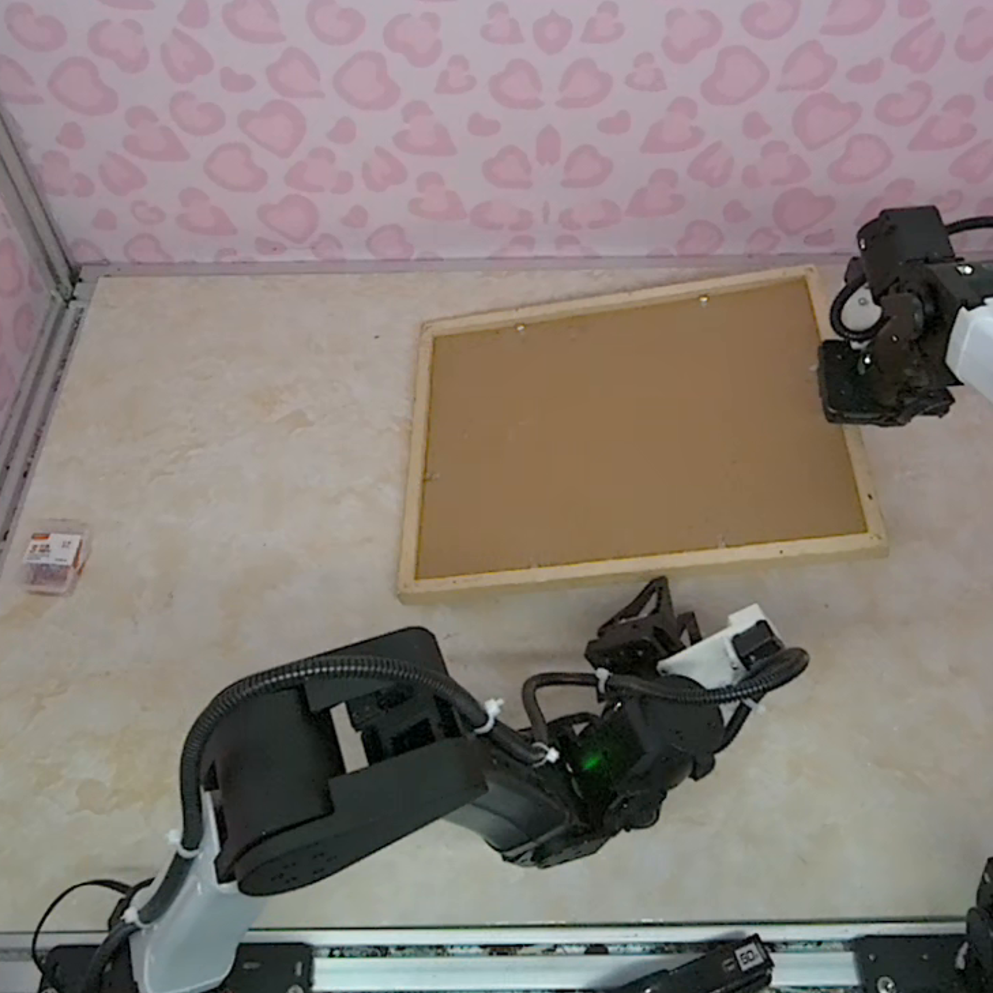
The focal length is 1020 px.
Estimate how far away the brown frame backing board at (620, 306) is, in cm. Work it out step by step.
Opposite edges: (433, 334), (808, 277)
Actual size ≈ 40.8 cm
Size in pixels = sqrt((808 - 433)^2 + (334 - 277)^2) = 379 px
Distance = focal length * actual size / size in pixels = 1020 * 40.8 / 379 = 109.8 cm
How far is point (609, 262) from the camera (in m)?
1.245
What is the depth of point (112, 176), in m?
1.161
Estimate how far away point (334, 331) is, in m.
1.175
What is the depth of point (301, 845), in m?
0.471
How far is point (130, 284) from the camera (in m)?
1.227
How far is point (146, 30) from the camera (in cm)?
102.4
